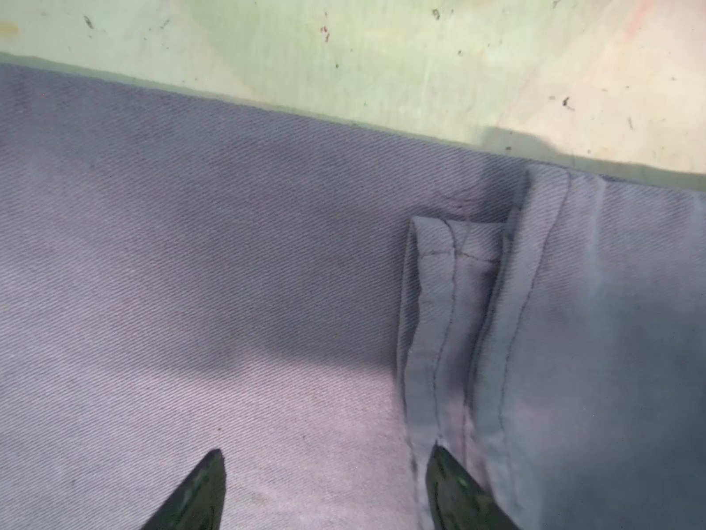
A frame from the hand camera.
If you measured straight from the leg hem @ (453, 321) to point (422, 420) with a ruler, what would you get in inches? 1.7 in.
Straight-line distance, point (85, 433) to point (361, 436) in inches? 4.9 in.
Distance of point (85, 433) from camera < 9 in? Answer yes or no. Yes.
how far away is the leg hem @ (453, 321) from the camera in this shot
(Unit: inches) 4.7 in.
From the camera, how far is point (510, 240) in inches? 4.6 in.
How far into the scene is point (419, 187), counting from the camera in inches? 5.0 in.
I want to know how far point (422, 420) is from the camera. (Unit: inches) 5.0 in.
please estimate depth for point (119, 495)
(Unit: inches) 4.8 in.
